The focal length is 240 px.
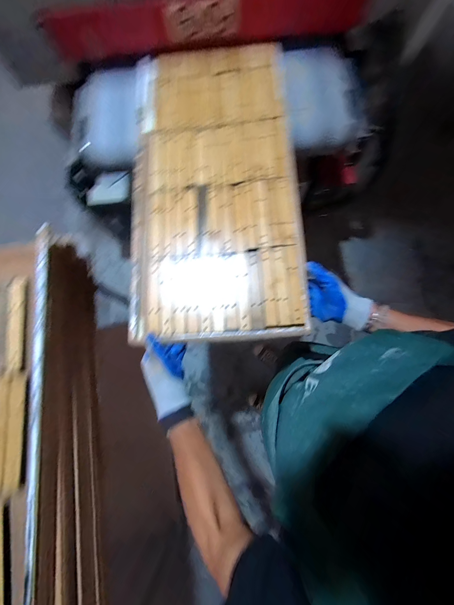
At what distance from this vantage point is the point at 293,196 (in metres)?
0.601

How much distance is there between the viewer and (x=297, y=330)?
0.526m

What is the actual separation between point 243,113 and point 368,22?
0.584 m

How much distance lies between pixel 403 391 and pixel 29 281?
64.6cm

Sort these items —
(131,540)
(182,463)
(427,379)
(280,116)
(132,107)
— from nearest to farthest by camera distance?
(427,379)
(182,463)
(280,116)
(132,107)
(131,540)

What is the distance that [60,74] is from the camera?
825 millimetres

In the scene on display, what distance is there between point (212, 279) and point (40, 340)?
364 millimetres

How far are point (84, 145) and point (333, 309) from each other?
852mm

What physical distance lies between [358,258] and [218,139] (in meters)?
1.282

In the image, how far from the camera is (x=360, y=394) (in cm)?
25.1

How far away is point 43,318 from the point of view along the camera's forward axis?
47.6cm

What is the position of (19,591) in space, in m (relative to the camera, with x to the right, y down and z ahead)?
(-0.342, 0.478, 0.400)

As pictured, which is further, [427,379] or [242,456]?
[242,456]

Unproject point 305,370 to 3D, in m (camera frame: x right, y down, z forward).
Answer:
(0.163, 0.143, 0.507)

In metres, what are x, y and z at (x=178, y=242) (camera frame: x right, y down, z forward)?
(-0.118, -0.146, 0.588)

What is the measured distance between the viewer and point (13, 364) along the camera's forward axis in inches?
18.06

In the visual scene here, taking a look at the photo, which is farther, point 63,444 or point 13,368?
point 63,444

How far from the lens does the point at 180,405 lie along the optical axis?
1.386ft

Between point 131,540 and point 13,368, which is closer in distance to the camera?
point 13,368

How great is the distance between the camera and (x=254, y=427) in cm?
134.7

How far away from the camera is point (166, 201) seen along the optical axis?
0.620 m

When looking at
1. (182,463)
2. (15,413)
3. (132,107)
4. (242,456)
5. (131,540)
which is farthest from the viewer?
(242,456)

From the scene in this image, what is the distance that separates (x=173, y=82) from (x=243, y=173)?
0.380 metres
